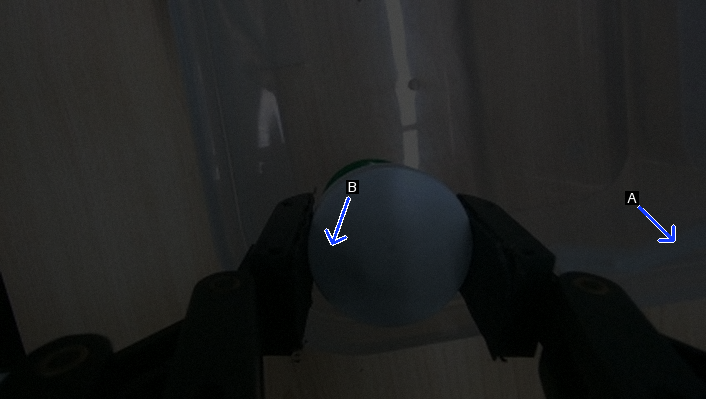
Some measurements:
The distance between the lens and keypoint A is 7.7in.
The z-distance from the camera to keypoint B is 3.4in.
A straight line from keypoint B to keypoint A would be 8.3in long.
